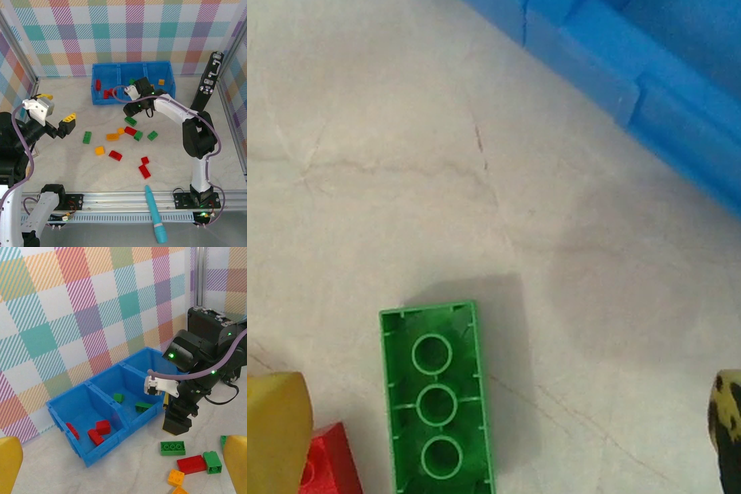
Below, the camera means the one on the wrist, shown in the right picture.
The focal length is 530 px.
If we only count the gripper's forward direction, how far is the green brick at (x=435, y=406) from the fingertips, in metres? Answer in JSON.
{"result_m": 0.056}

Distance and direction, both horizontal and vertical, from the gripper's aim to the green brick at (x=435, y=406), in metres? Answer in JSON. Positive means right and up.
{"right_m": -0.023, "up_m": -0.063}

